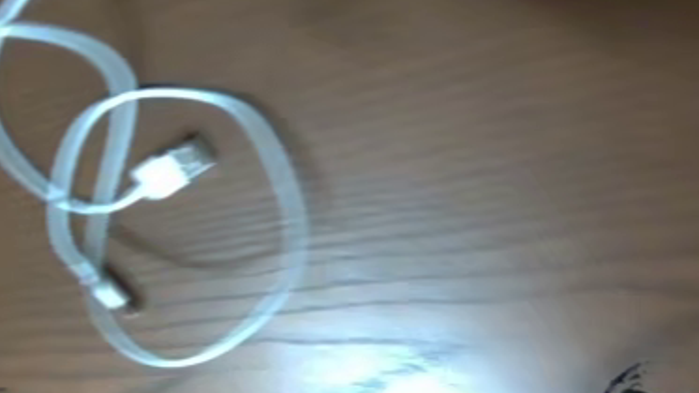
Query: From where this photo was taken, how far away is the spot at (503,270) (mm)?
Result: 219 mm
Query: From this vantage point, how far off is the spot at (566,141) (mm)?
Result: 210 mm
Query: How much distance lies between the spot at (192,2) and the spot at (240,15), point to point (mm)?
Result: 18 mm
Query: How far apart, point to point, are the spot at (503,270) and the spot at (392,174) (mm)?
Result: 51 mm
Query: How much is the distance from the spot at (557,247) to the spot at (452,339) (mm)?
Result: 49 mm
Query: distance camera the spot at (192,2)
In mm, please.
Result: 215 mm
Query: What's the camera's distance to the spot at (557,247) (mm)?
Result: 216 mm
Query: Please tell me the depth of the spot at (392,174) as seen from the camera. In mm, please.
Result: 218 mm
